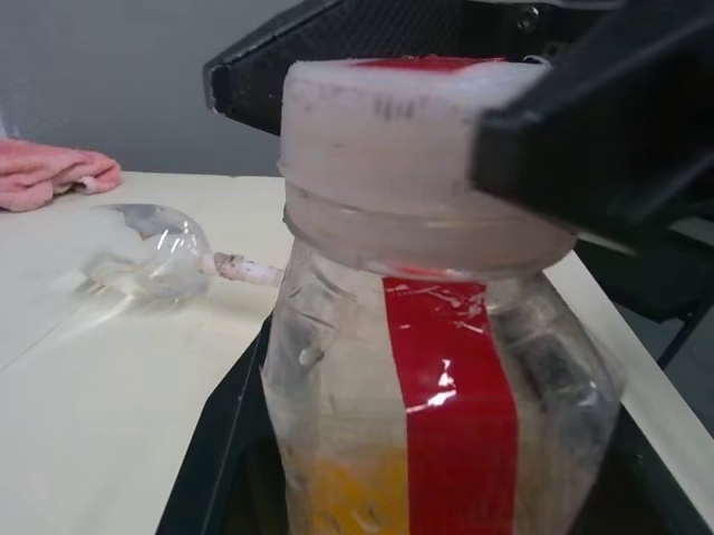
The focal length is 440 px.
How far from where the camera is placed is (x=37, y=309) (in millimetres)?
328

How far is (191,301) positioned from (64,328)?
0.284 ft

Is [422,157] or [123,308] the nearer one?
[422,157]

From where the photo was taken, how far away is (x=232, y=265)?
0.31m

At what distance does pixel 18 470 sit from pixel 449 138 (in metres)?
0.26

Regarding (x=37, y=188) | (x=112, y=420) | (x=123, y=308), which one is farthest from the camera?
(x=37, y=188)

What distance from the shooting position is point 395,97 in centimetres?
6.3

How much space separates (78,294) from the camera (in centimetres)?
34.4

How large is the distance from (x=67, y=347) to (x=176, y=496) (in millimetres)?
293

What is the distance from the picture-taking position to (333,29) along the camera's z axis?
7.3 centimetres

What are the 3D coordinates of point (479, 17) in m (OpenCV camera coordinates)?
(0.025, -0.053, 0.090)

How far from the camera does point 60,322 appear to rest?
1.034 feet

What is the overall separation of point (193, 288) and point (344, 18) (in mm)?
297

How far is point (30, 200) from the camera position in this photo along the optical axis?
51.4cm

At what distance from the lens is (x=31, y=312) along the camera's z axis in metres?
0.32

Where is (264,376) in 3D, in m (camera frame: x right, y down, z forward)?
(-0.014, 0.016, 0.066)

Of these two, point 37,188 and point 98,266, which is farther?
point 37,188

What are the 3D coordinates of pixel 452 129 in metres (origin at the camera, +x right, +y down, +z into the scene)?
(0.014, -0.020, 0.062)

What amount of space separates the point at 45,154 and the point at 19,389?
0.40 meters

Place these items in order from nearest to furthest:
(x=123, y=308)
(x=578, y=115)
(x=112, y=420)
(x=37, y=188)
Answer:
(x=578, y=115) < (x=112, y=420) < (x=123, y=308) < (x=37, y=188)

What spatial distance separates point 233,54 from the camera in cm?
7.1

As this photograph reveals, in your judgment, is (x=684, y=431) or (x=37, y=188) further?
(x=37, y=188)
